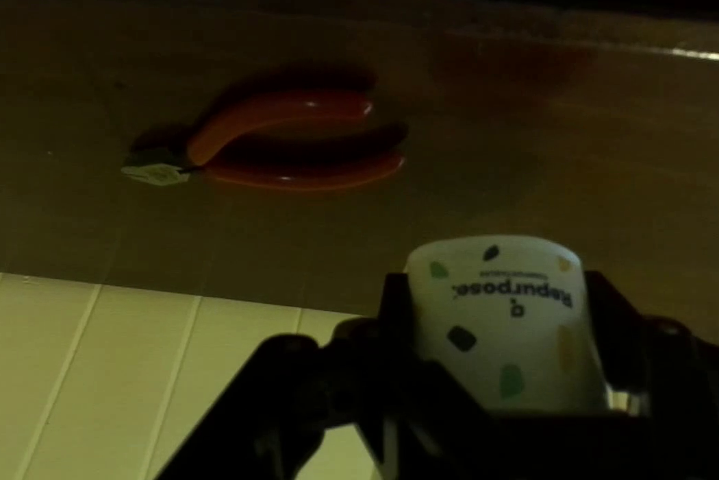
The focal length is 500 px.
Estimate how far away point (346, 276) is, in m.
0.304
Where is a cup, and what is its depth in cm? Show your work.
Location: (496, 283)
Opposite edges: (414, 336), (589, 318)
Size in the image = sqrt((589 - 414)^2 + (336 - 318)^2) = 176 px
True size: about 4.9 cm
Distance from the camera = focal length * true size / size in the image = 500 * 4.9 / 176 = 13.9 cm
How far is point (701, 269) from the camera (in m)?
0.246
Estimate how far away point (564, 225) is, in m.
0.226
